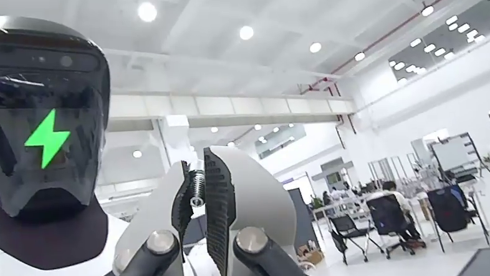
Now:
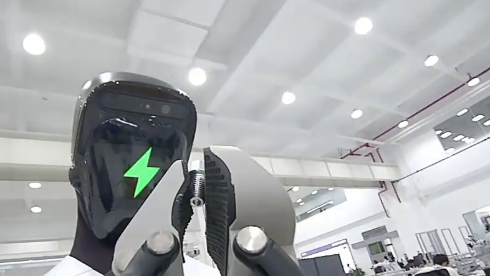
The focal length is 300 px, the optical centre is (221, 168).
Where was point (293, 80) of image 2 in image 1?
[251, 12]
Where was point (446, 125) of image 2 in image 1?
[400, 56]
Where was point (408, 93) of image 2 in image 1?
[365, 24]
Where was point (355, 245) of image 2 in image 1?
[314, 177]
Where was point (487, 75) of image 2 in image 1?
[440, 4]
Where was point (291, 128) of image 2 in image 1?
[249, 65]
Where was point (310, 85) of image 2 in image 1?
[266, 17]
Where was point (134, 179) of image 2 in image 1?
[39, 148]
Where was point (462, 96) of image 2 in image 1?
[417, 26]
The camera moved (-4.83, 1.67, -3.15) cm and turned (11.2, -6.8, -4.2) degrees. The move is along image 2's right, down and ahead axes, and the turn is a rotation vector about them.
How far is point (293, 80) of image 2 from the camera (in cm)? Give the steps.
Match in image 1: (251, 12)
Lens distortion: small
Corrected for the turn = (251, 12) rotated by (-11.2, 6.8, 4.2) degrees = (293, 82)
Shift in y = 82 - 80 = 2 px, too small to triangulate
Depth ≈ 495.5 cm
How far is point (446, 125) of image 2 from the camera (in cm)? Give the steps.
Match in image 1: (400, 56)
Lens distortion: too large to triangulate
Depth ≈ 662.4 cm
